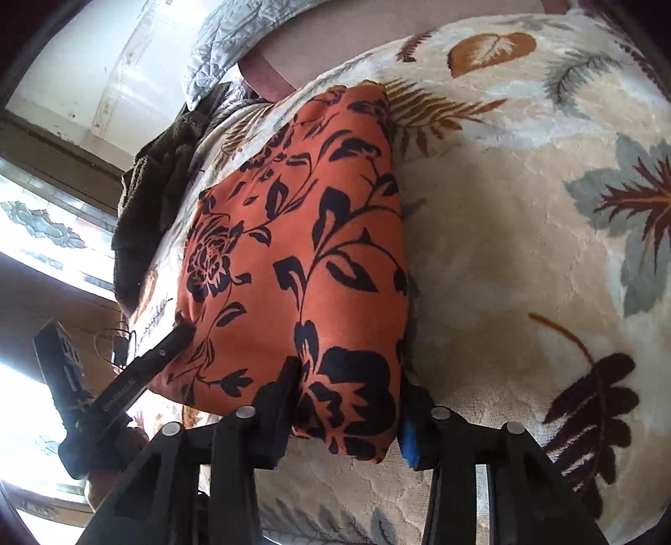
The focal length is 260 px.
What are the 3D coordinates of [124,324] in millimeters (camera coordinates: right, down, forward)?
(-590, 79, 524)

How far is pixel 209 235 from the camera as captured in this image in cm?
20.9

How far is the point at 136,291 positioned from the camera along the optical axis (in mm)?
499

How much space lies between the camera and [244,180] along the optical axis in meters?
0.222

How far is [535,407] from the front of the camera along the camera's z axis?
0.276 feet

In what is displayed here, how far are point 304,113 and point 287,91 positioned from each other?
404 mm

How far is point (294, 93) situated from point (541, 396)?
23.28 inches

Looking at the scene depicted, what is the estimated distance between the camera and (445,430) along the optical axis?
0.219 feet

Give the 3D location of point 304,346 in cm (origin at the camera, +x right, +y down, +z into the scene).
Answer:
(-1.4, 2.0, 10.0)

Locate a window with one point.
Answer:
[42,235]

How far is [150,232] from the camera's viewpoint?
0.501 m

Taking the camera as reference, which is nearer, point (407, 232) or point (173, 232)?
point (407, 232)

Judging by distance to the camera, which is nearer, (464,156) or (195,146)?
(464,156)

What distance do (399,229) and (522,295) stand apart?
2.81 inches

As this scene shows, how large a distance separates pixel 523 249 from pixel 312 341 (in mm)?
117

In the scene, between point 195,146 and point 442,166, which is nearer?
point 442,166

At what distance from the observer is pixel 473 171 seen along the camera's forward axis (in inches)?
5.56

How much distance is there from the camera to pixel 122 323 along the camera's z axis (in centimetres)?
53.0
